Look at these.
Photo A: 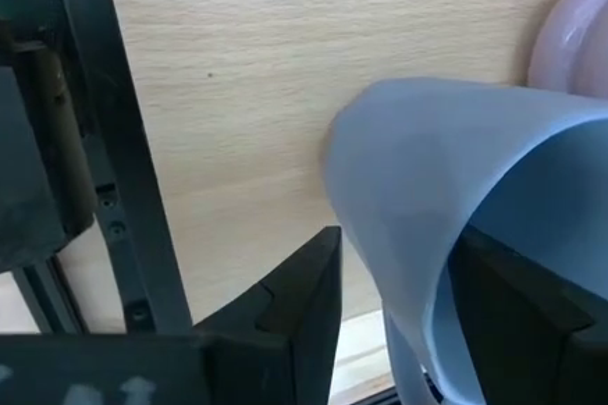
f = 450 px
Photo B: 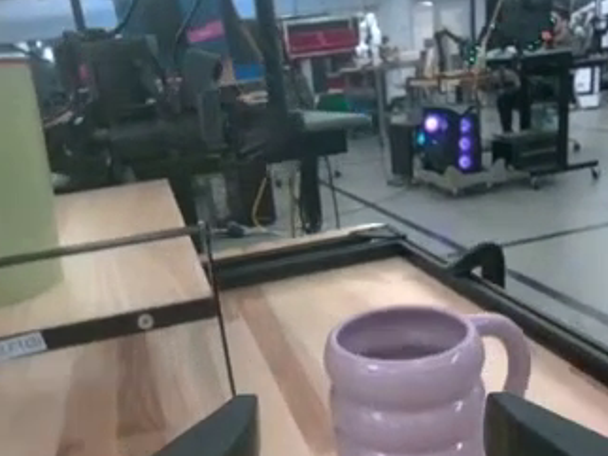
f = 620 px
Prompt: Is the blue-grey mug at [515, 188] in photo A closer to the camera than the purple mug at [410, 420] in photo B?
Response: Yep.

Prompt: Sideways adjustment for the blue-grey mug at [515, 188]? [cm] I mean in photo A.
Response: Right by 4.9cm.

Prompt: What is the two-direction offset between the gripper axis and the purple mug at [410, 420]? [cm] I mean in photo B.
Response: Right by 3.9cm, down by 10.6cm.

